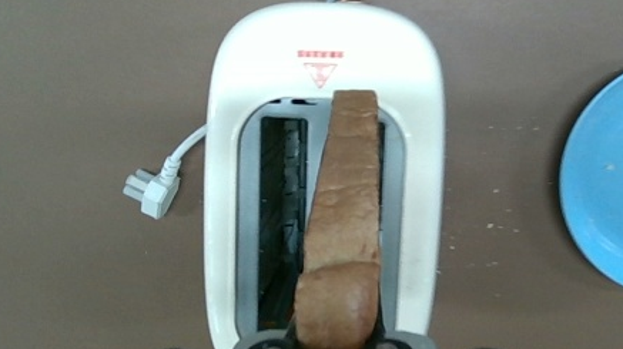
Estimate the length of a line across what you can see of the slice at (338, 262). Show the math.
Physical size ≈ 1.9 cm
Edge pixels: (303, 259), (380, 266)
Size in the image = √((380 - 303)² + (266 - 259)²) = 77 px
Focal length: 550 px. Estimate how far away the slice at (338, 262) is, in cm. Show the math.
Distance = focal length · physical size / size in the image = 550 · 1.9 / 77 = 13.6 cm
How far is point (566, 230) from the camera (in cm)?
46.0
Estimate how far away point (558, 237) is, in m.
0.46
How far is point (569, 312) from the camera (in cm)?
46.8
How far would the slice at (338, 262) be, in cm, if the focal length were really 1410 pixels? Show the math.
Distance = focal length · physical size / size in the image = 1410 · 1.9 / 77 = 34.8 cm
